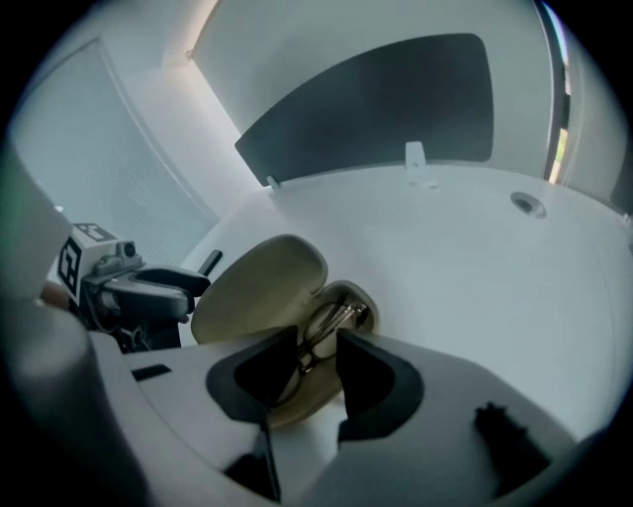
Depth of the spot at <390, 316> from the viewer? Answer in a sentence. In this image, the depth of the spot at <390, 316> is roughly 129 millimeters.
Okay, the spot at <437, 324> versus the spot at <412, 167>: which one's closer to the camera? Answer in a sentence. Comparing the spot at <437, 324> with the spot at <412, 167>, the nearer to the camera is the spot at <437, 324>.
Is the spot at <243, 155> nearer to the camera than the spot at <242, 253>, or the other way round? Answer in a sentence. Out of the spot at <242, 253> and the spot at <243, 155>, closest to the camera is the spot at <242, 253>.
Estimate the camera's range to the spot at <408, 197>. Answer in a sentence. From the viewpoint of this photo, the spot at <408, 197> is 220 millimeters away.
